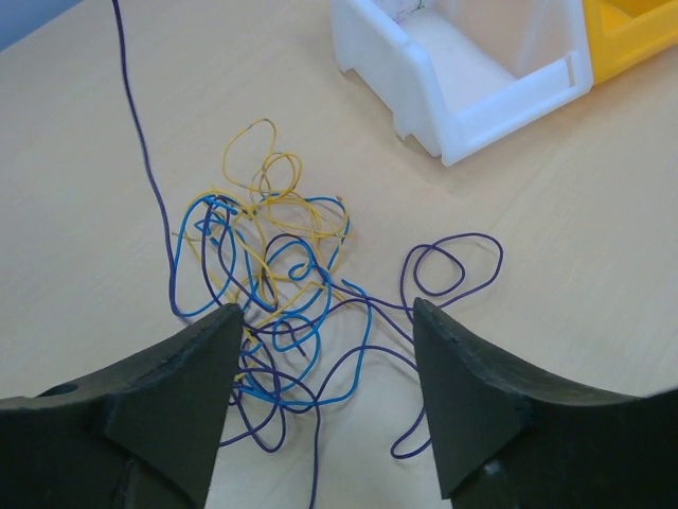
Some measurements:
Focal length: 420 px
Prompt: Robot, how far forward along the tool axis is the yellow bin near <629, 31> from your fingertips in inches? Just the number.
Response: 8.3

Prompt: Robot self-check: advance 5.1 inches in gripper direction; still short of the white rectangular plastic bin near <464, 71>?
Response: yes

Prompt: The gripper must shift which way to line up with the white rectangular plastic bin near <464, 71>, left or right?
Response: right

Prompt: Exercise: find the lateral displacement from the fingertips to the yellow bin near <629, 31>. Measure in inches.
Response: 7.8 to the right

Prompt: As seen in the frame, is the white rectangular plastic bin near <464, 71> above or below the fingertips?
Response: above

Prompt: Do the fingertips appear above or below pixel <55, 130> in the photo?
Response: below

